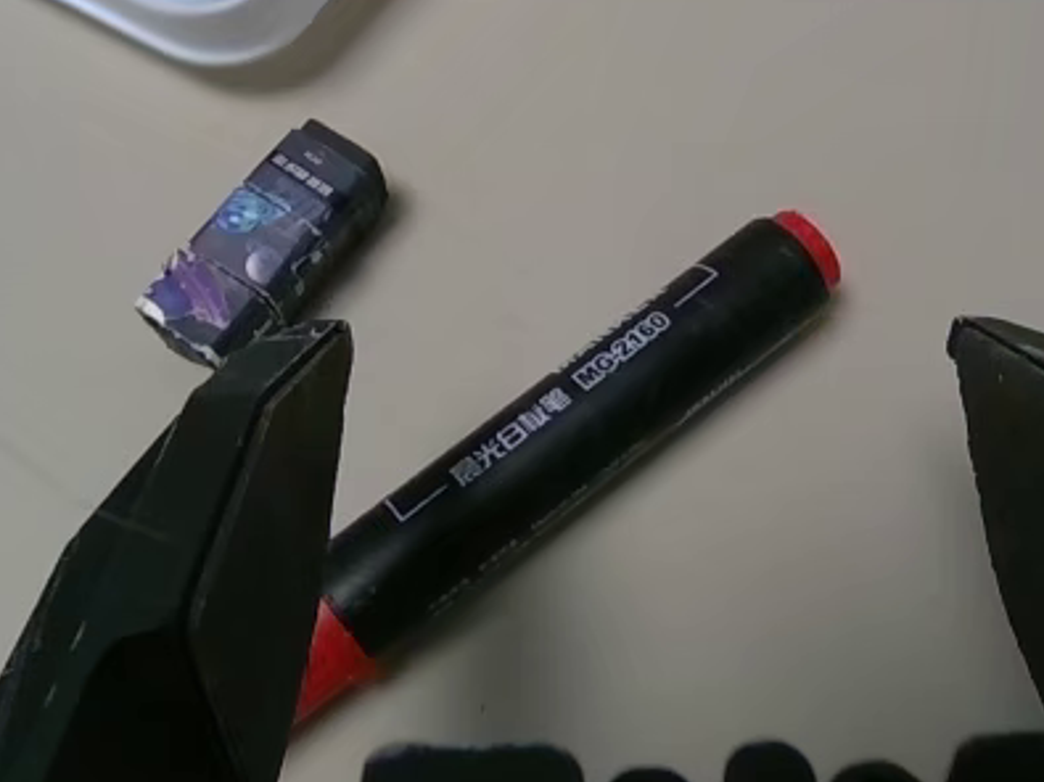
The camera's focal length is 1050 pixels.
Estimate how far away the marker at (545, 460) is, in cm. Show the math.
True size ~ 1.8 cm
Opposite edges: (504, 409), (581, 504)
Size in pixels = sqrt((581 - 504)**2 + (504 - 409)**2) = 122 px
Depth = focal length * true size / size in pixels = 1050 * 1.8 / 122 = 15.5 cm
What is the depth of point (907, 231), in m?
0.177
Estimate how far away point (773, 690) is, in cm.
14.8
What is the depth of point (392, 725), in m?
0.145
